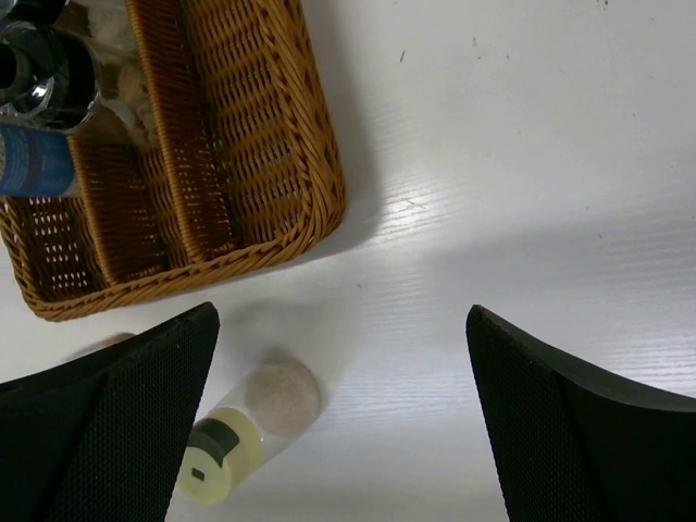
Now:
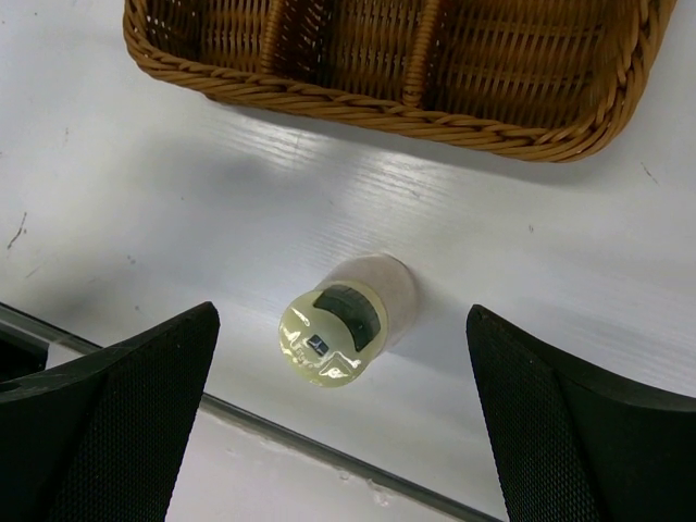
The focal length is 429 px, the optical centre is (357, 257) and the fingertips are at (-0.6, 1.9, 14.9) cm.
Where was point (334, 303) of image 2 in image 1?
[196, 438]
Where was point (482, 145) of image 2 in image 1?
[253, 266]
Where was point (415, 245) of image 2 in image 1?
[283, 342]
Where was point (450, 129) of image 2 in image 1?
[231, 265]
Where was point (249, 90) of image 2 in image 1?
[110, 301]
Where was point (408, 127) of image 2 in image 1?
[209, 276]
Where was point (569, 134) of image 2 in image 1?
[297, 229]
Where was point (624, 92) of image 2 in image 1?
[311, 184]
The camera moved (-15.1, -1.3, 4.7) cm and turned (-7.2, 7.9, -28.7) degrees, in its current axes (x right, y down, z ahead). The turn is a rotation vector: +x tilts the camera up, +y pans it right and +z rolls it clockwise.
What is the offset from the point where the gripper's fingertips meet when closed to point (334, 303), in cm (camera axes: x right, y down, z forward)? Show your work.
Match in image 1: (196, 438)
Lens distortion: small
With the camera's turn undone = (196, 438) rotated by (7.2, -7.9, 28.7) degrees = (74, 274)
Shift in x = 74 - 334 = -260 px
Pixels from centre = 74 - 357 = -283 px
Depth = (focal length * move right - pixels from centre * move ahead) / shift = (429 * (-15.1) - (-283) * 4.7) / (-260) = (-6477.9 - (-1330.1)) / (-260) = -5147.8 / (-260) = 19.8 cm
Right of the camera = (x - centre x) * depth / focal length = (334 - 357) * 19.8 / 429 = -1.1 cm
Down from the camera = (y - centre y) * depth / focal length = (303 - 257) * 19.8 / 429 = 2.1 cm
Offset = (right, down, depth) - fingertips = (-1.1, 2.1, 19.8) - (-0.6, 1.9, 14.9) = (-0.5, 0.2, 4.9) cm
Is that point where the fingertips would close? no
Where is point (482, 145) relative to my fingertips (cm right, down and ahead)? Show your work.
Match in image 1: (253, 266)
Lens distortion: small
With the camera's turn undone = (253, 266) rotated by (7.2, -7.9, 28.7) degrees = (211, 144)
Shift in x = 211 - 482 = -271 px
Pixels from centre = 211 - 357 = -146 px
Depth = (focal length * move right - pixels from centre * move ahead) / shift = (429 * (-15.1) - (-146) * 4.7) / (-271) = (-6477.9 - (-686.2)) / (-271) = -5791.7 / (-271) = 21.4 cm
Right of the camera = (x - centre x) * depth / focal length = (482 - 357) * 21.4 / 429 = 6.2 cm
Down from the camera = (y - centre y) * depth / focal length = (145 - 257) * 21.4 / 429 = -5.6 cm
Offset = (right, down, depth) - fingertips = (6.2, -5.6, 21.4) - (-0.6, 1.9, 14.9) = (6.8, -7.5, 6.5) cm
Is that point where the fingertips would close? no
